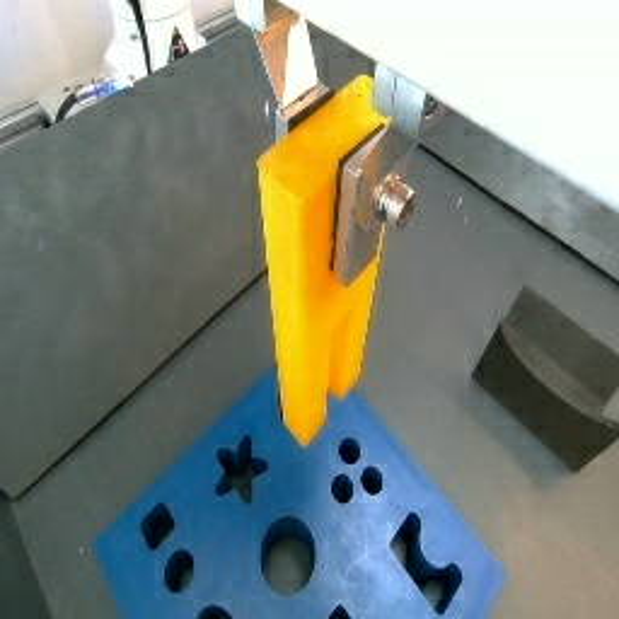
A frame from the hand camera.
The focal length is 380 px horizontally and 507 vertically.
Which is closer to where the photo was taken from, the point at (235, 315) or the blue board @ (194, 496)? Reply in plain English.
For the point at (235, 315) versus the blue board @ (194, 496), closer to the camera is the blue board @ (194, 496).
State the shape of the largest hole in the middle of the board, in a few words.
Round, like a circle
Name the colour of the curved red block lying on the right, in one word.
Black
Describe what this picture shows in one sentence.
A gripper holds a yellow two-pronged block above a blue board with variously shaped holes, with a dark block with a curved face lying to the right on a grey surface.
